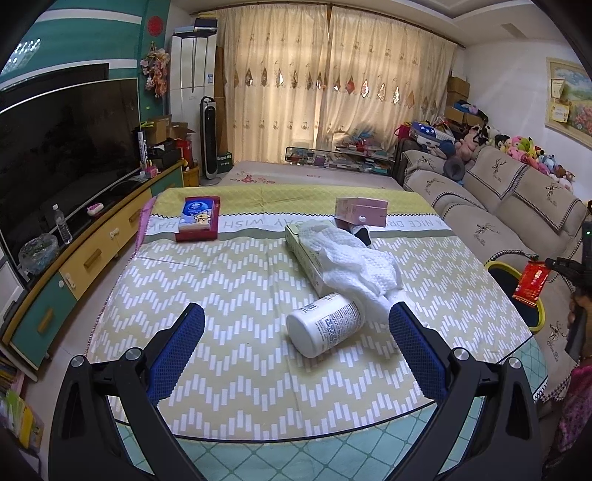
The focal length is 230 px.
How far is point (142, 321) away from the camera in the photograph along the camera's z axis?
0.199 meters

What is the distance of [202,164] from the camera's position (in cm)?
222.0

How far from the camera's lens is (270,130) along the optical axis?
253.4 cm

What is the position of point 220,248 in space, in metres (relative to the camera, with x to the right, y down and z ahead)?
(-0.105, 0.006, 0.314)

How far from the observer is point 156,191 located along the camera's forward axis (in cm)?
153.7

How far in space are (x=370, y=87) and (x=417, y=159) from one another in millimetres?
1123

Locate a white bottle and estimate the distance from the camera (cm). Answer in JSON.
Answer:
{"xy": [324, 328], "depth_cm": 17.7}

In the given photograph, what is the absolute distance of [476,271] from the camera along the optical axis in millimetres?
309

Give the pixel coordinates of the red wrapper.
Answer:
(532, 283)

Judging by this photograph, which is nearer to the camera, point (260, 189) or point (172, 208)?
point (172, 208)

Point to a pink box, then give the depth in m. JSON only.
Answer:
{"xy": [361, 211], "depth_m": 0.293}

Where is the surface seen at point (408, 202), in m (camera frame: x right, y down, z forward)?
(0.261, -0.096, 0.468)

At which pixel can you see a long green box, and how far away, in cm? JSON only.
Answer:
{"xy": [307, 255], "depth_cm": 27.1}

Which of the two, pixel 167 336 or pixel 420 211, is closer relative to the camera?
pixel 167 336

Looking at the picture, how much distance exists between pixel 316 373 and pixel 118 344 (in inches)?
8.11

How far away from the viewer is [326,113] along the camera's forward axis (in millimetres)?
2456

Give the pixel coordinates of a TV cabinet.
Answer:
(93, 252)

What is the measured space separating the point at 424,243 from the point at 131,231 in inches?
65.12

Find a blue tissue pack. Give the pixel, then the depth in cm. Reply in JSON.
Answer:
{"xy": [199, 218], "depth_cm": 32.1}

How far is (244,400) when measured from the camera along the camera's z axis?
0.155 meters

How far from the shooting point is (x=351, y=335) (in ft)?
0.654

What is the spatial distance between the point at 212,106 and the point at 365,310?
2.386 metres

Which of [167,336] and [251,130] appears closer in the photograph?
[167,336]
